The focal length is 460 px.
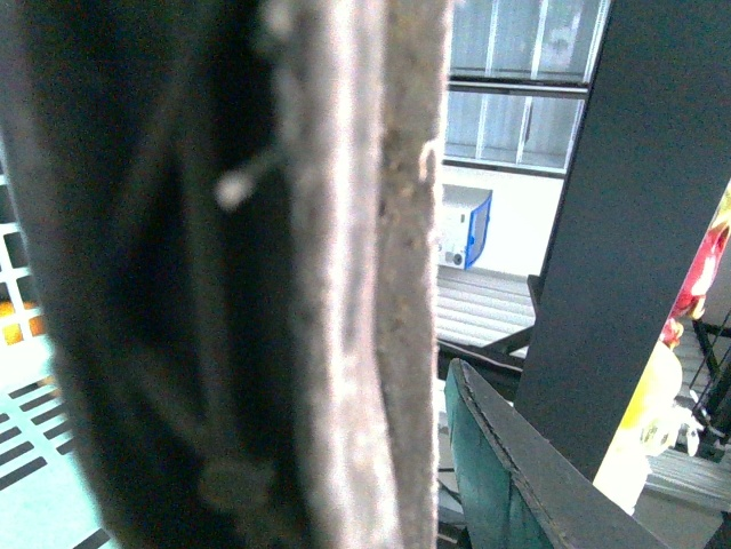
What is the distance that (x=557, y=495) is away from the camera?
63mm

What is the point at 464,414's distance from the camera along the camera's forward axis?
8.8 cm

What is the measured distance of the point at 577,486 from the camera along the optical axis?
0.214 feet

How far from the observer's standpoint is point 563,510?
6.1cm

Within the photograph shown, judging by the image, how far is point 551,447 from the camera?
0.233ft

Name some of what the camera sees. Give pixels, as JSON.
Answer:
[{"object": "blurred brown handle", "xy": [342, 286]}]

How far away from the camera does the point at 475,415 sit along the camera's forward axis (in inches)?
3.24
